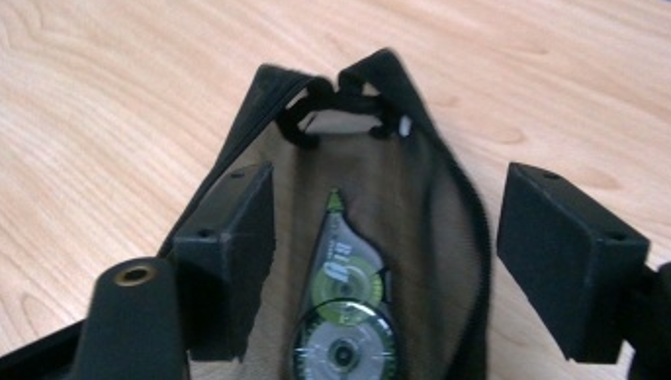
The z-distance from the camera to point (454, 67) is 25.2 cm.
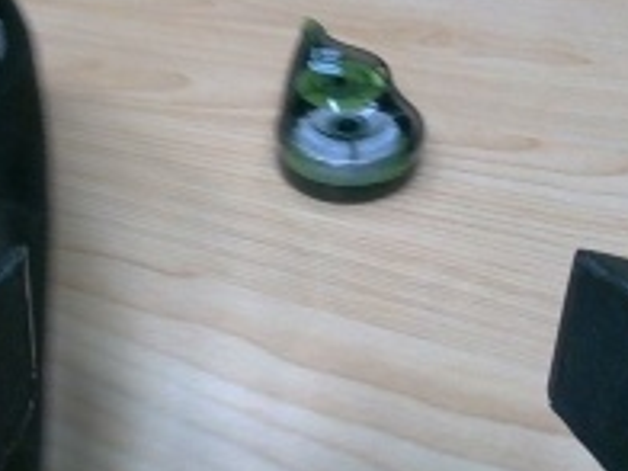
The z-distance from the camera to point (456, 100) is 26.8 cm.
